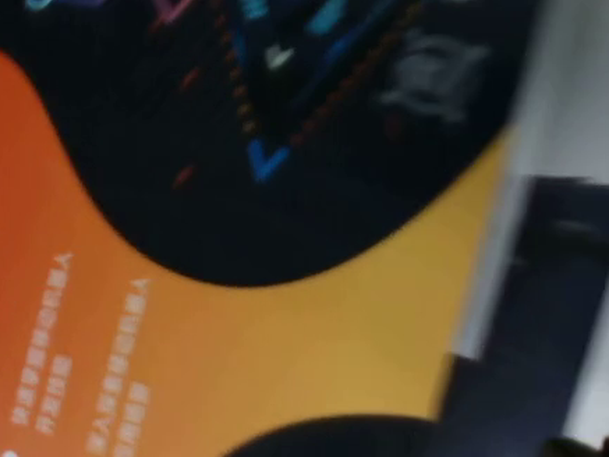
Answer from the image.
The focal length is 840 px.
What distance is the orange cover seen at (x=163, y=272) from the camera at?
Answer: Somewhere near 6.7 inches.
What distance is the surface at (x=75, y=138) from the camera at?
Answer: Somewhere near 6.9 inches.
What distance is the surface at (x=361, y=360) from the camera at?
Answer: Somewhere near 6.3 inches.
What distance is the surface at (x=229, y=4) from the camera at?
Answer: Somewhere near 6.6 inches.
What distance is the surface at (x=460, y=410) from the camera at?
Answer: Somewhere near 6.2 inches.
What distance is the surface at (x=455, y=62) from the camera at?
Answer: Somewhere near 6.3 inches.
